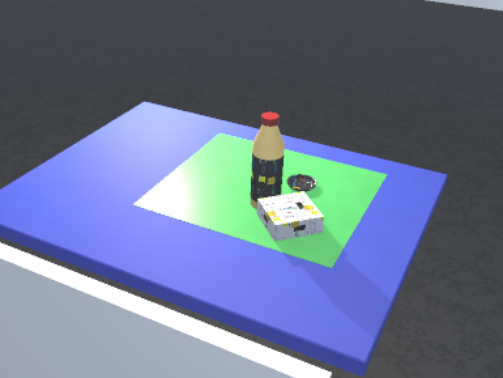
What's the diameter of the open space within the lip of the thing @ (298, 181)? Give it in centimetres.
Approximately 4.9 centimetres.

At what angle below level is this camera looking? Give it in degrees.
Approximately 31 deg.

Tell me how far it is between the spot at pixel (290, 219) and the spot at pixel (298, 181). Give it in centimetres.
Approximately 18.2 centimetres.

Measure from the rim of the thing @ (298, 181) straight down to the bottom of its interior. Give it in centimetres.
Approximately 0.8 centimetres.

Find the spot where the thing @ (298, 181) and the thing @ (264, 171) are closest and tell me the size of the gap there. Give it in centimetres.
Approximately 3.7 centimetres.

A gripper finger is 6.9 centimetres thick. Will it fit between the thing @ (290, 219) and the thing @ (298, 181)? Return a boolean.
False

